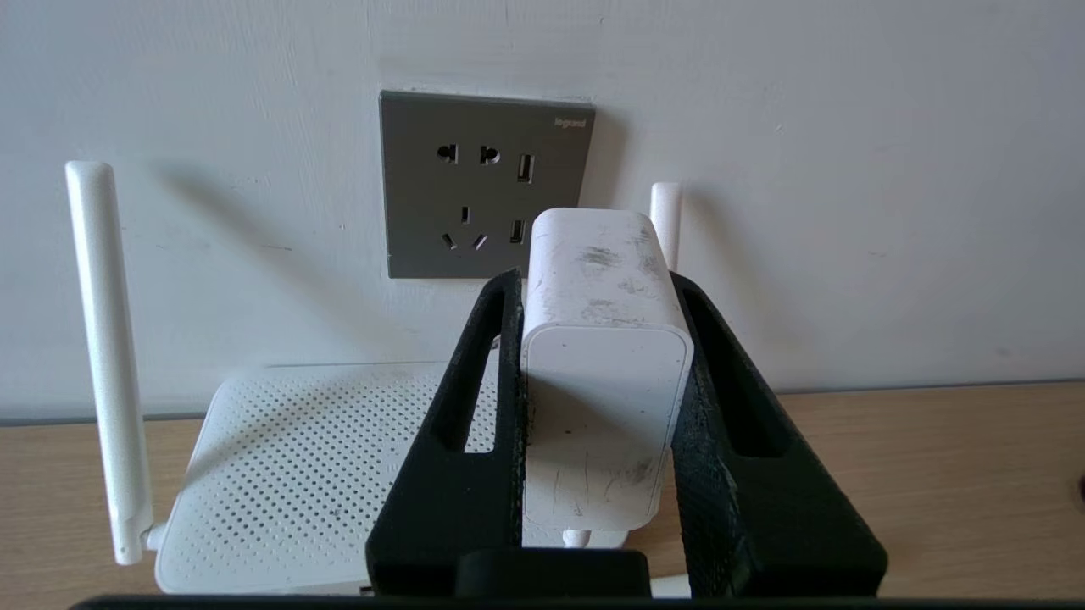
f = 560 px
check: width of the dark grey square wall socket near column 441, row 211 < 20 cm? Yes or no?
Yes
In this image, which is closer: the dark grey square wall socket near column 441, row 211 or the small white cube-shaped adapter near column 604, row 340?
small white cube-shaped adapter
